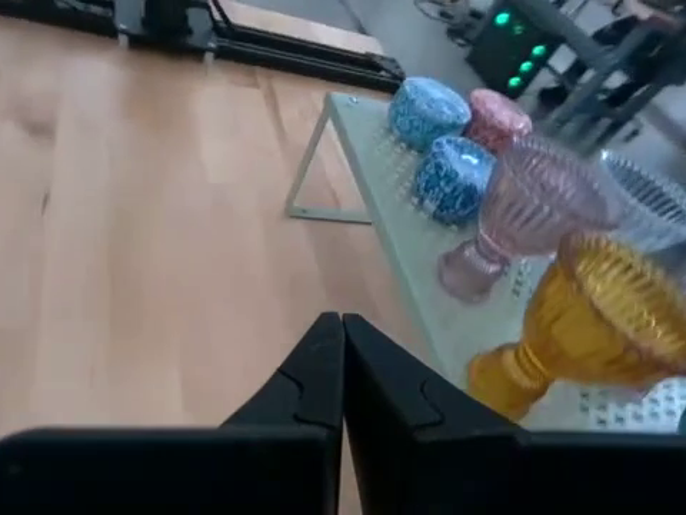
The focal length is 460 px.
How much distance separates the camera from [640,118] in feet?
12.216

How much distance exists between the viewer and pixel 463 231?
0.350 m

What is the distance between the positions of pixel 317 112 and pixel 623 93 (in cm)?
334.5

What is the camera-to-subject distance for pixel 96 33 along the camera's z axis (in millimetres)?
540

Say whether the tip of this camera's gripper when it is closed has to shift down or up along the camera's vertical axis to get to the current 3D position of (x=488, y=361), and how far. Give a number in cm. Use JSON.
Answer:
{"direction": "down", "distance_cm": 3.7}

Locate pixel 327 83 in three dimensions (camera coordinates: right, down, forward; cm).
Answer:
(-2.4, -26.2, 69.7)

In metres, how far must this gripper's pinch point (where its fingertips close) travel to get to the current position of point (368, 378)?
0.032

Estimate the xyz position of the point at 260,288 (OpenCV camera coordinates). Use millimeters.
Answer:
(-74, 27, 408)

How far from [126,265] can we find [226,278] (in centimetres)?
8.4

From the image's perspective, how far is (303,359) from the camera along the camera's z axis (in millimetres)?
78

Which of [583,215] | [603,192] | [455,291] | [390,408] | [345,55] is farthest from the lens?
[345,55]

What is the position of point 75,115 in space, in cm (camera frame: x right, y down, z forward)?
(-27.2, -14.4, 44.3)

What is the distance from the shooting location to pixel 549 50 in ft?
10.516

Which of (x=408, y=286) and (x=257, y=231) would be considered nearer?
(x=408, y=286)

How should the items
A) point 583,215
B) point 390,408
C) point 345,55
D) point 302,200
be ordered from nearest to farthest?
1. point 390,408
2. point 583,215
3. point 302,200
4. point 345,55

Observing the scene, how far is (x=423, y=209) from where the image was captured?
0.341 meters

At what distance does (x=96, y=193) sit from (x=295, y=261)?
19.1 cm

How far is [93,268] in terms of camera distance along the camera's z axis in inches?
13.77

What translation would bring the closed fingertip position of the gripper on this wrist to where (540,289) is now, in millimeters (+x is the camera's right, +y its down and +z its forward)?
(86, -4, 101)

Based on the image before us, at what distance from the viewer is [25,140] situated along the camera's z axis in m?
0.397

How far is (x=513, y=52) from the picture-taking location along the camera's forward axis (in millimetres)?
3299

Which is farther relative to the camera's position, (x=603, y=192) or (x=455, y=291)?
(x=455, y=291)

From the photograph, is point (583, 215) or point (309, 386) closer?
point (309, 386)

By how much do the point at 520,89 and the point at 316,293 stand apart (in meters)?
3.448

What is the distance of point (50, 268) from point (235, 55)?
414 mm

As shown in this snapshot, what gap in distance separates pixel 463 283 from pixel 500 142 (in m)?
0.167

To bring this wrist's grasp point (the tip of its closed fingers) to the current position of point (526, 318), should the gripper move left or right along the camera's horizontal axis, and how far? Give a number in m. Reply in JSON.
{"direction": "right", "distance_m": 0.084}
